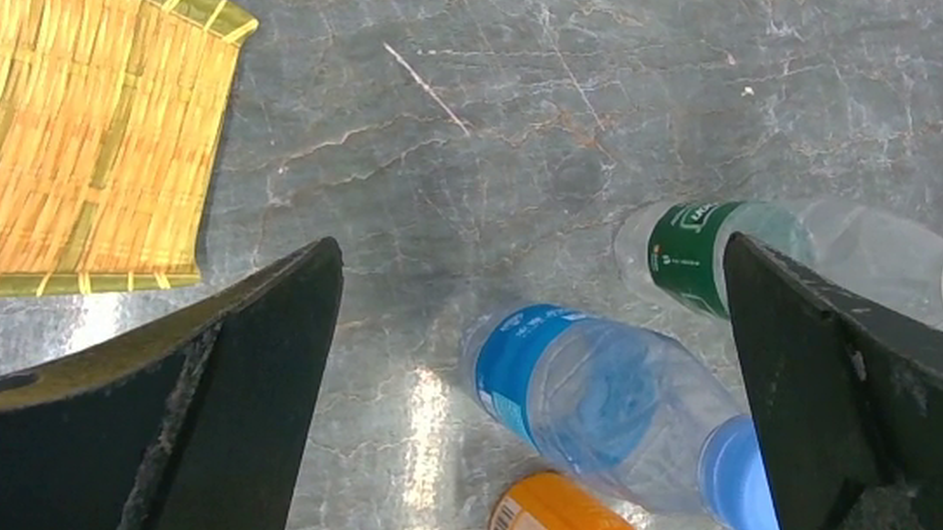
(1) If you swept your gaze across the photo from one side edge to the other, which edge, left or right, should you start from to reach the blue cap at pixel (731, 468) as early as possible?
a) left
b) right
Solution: b
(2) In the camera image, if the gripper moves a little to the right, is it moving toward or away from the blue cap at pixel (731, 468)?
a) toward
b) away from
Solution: a
